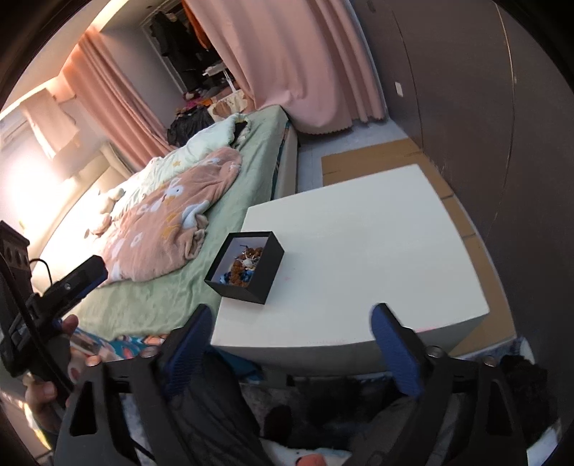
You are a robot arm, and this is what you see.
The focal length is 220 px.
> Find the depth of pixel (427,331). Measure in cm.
Pixel (427,331) sits about 22.5 cm away.
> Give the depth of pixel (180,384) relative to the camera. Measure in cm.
Estimated at 6.6 cm.
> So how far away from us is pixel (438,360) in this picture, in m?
0.061 m from the camera.
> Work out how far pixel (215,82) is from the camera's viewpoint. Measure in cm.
The camera is 211.9 cm from pixel (215,82).
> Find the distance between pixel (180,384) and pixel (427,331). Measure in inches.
Somewhere around 10.7 in.
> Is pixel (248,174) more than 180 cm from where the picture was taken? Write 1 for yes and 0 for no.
0
